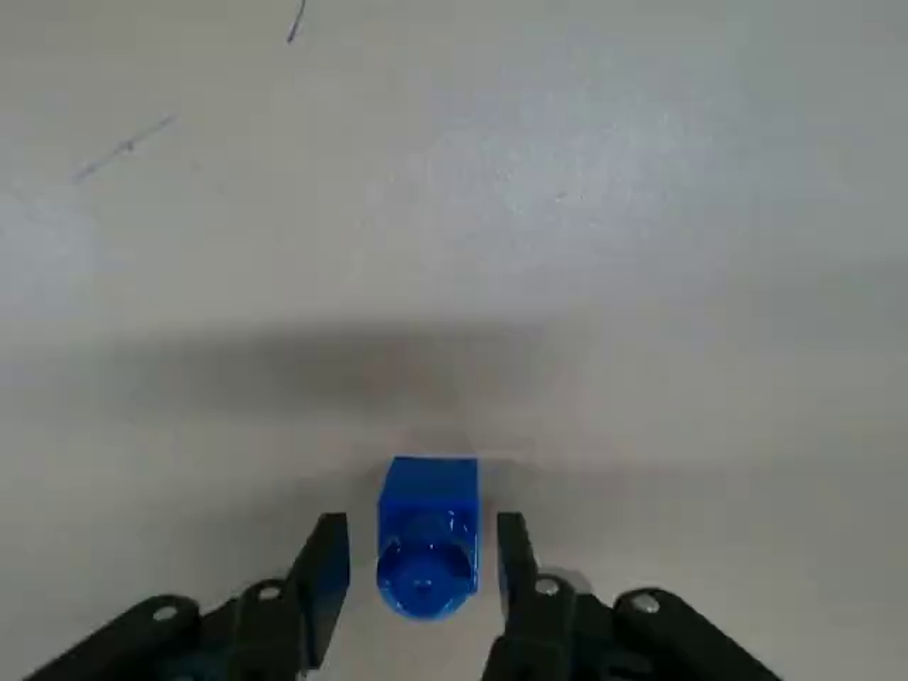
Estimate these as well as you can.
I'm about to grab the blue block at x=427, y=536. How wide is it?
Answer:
2.9 cm
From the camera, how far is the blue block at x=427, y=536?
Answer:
14.8 cm
